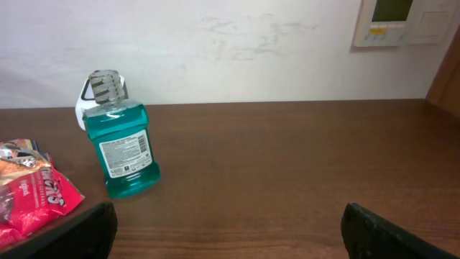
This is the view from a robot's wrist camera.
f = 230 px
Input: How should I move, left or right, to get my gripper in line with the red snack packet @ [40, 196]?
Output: left
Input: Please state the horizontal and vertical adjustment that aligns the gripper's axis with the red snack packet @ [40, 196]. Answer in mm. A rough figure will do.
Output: 239 left; 129 down
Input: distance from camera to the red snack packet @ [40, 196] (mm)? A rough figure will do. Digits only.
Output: 293
